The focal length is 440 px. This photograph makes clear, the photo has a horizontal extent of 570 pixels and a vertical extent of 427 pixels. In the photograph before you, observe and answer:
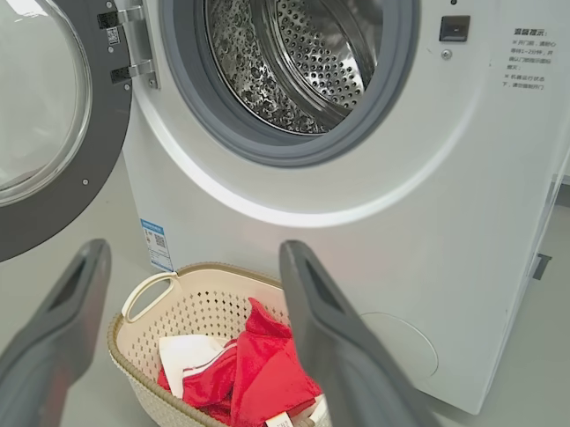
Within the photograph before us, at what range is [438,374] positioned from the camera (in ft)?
1.879

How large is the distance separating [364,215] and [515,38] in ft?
0.680

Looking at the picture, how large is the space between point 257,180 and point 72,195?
0.250 m

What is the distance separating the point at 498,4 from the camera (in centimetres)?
38.7

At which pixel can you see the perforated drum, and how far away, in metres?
(310, 39), 0.511 metres

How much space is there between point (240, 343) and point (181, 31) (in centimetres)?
41.8

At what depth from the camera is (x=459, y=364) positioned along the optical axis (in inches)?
21.72

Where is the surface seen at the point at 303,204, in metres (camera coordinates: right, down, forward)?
(0.020, -0.010, 0.570)

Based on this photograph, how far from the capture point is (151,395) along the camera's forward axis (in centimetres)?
47.7

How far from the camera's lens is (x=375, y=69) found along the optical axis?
481 mm

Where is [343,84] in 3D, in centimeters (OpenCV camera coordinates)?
(5.9, -13.9, 51.4)

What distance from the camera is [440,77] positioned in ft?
1.443

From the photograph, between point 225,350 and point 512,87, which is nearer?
point 512,87

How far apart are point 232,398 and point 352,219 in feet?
0.833

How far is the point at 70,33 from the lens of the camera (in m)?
0.491

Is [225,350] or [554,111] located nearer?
[554,111]

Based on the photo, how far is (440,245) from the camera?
49.4 centimetres

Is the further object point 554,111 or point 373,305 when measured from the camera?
point 373,305
